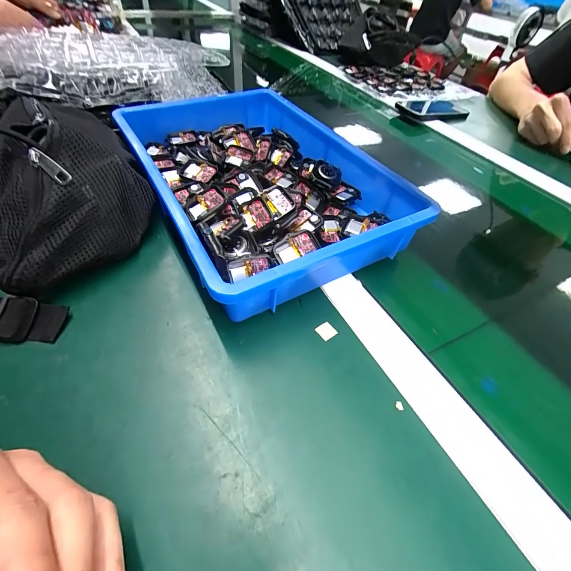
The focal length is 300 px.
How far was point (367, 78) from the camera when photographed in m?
0.757

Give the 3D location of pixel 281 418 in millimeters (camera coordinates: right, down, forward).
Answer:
(-3, 101, 229)

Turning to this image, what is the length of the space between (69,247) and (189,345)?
0.142m

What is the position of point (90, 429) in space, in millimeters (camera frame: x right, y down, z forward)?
(-137, 101, 213)

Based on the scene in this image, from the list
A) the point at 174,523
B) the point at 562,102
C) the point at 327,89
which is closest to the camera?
the point at 174,523

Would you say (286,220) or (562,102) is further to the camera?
(562,102)

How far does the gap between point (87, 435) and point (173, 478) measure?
0.068 meters

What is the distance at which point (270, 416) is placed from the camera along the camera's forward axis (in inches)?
9.05

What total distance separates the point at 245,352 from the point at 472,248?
80.9 centimetres

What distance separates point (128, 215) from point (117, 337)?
0.425ft

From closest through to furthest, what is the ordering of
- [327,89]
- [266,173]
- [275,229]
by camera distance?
[275,229] → [266,173] → [327,89]

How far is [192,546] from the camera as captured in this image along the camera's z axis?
17.8 cm

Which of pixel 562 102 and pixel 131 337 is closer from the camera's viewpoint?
pixel 131 337

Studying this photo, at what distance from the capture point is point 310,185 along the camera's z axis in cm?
39.3

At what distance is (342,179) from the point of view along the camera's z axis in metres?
0.404

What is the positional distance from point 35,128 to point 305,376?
0.336 m

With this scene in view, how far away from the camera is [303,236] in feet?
0.935

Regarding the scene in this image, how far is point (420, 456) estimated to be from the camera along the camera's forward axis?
0.701ft

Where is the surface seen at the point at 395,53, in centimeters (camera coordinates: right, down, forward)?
(33.7, -71.4, 93.3)

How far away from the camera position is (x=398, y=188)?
350mm

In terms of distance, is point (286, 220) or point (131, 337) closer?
point (131, 337)

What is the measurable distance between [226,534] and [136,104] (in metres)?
0.508

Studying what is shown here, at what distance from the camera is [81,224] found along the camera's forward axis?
0.279m
